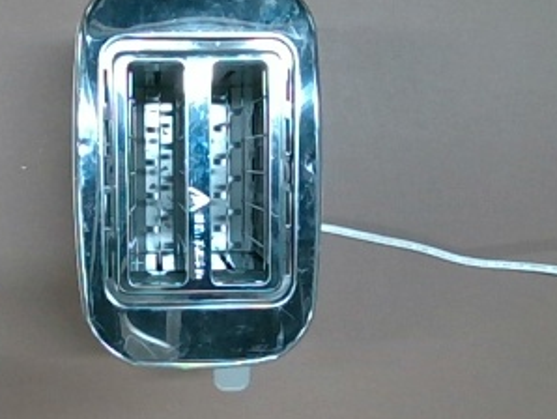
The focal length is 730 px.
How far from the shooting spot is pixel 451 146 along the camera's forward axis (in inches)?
26.05

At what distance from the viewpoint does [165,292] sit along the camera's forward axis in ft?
1.47

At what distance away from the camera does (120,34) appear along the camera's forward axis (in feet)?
1.42

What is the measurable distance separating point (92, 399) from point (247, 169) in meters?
0.28

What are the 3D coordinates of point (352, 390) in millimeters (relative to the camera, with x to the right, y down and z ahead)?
(65, 163, 663)

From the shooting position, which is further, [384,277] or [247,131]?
[384,277]

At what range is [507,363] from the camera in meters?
0.69

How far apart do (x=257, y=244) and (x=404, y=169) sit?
0.706ft

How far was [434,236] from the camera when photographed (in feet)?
2.18

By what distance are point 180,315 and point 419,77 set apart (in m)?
0.33

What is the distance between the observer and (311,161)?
464 mm

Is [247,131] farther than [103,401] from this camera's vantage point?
No

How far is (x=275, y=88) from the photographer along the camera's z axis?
45.6 cm

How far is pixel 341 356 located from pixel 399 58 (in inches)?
10.50

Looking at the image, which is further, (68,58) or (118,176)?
(68,58)

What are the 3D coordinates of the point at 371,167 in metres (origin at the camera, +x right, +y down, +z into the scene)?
(0.079, -0.036, 0.651)

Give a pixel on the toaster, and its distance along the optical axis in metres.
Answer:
(197, 169), 0.446 metres

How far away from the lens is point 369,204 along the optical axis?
0.65 m
